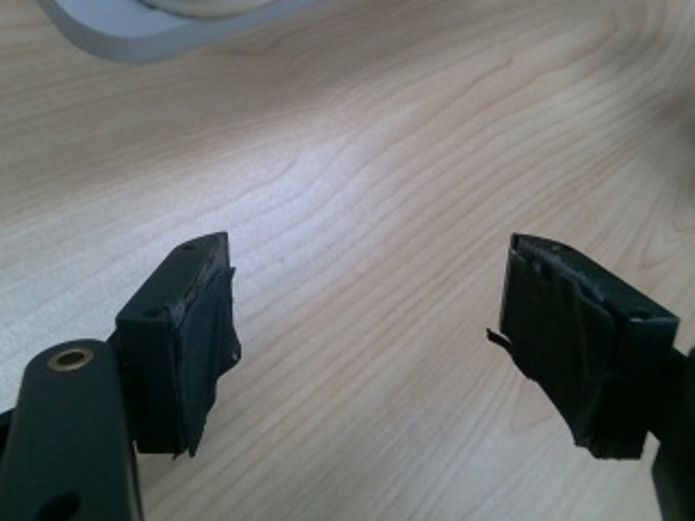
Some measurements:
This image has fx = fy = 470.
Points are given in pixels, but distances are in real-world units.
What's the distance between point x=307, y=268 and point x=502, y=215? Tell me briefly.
That's roughly 10.1 centimetres.
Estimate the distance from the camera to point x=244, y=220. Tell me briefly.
The depth is 16.1 centimetres.
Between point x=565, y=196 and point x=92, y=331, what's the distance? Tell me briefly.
approx 21.9 centimetres
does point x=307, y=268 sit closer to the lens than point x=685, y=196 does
yes
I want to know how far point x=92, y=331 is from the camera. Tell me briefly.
That's 12.8 centimetres.
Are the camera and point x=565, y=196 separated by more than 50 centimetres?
no
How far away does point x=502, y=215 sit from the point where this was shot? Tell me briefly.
The camera is 21.6 centimetres from point x=502, y=215.
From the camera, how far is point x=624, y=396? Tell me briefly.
Approximately 7.5 centimetres.
